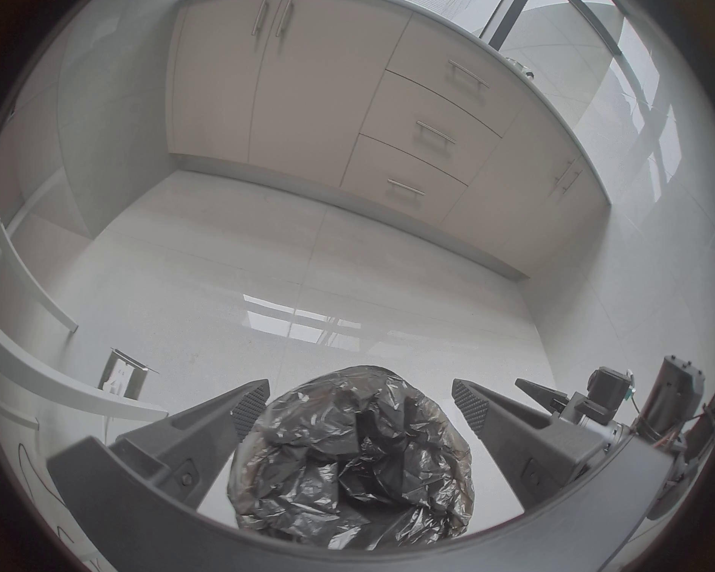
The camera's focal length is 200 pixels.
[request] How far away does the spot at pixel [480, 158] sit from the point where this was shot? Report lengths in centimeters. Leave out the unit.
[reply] 55.4
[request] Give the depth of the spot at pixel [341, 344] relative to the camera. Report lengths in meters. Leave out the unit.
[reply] 0.468
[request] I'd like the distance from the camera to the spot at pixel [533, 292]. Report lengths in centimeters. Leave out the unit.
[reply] 95.6
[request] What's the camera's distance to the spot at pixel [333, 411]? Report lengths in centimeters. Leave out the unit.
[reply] 16.6
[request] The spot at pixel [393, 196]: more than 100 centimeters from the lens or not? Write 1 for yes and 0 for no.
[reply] 0
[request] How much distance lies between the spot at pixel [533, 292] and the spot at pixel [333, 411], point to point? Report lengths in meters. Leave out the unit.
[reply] 1.369
